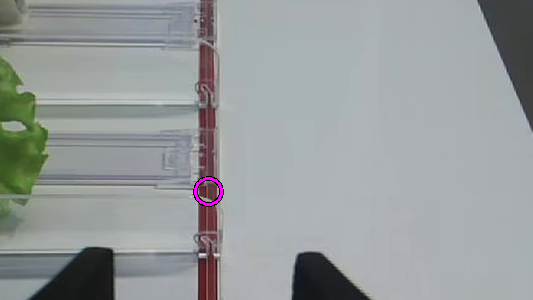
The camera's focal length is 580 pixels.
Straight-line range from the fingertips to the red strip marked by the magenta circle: 8 inches.
